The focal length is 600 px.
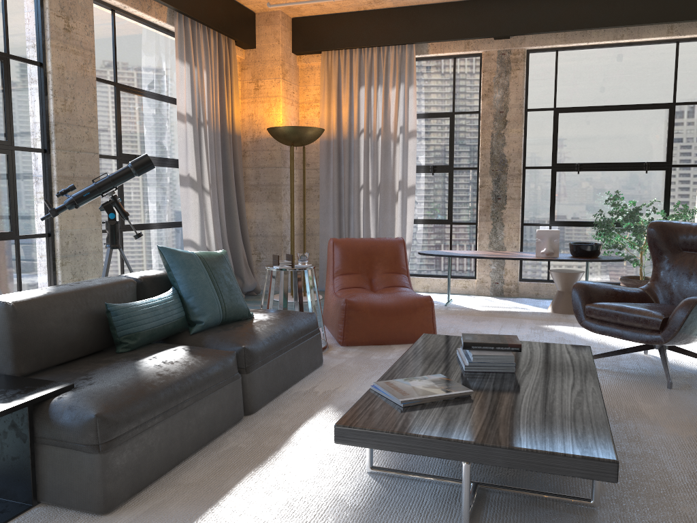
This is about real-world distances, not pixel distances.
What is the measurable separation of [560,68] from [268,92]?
10.6ft

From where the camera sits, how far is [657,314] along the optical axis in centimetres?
348

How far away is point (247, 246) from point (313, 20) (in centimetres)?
275

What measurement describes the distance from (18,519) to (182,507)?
538mm

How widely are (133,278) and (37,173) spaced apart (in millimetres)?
1854

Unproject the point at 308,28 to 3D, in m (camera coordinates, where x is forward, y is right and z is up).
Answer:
(7.04, -0.46, 2.72)

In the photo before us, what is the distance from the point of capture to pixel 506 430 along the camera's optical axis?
2.02 metres

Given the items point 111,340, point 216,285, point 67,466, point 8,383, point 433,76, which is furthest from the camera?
point 433,76

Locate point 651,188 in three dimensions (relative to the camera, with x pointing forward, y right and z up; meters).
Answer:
(6.30, 3.16, 0.76)

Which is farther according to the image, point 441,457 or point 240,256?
point 240,256

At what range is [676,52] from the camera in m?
6.10

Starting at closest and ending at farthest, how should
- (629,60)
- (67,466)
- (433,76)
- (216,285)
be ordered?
1. (67,466)
2. (216,285)
3. (629,60)
4. (433,76)

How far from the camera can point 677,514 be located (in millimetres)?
2095

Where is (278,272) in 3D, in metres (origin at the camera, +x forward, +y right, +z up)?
(7.13, -0.83, -0.12)

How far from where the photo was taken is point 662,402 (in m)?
3.25

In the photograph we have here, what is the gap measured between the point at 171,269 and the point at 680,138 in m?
5.39

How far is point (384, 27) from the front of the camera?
22.2 feet

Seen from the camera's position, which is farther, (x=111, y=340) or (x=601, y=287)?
(x=601, y=287)

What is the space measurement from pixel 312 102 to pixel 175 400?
5508mm

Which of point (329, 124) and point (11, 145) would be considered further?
point (329, 124)

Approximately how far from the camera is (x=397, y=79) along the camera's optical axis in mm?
6772

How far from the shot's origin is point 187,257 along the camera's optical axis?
3.30 m

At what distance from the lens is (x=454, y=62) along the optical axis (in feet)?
22.3
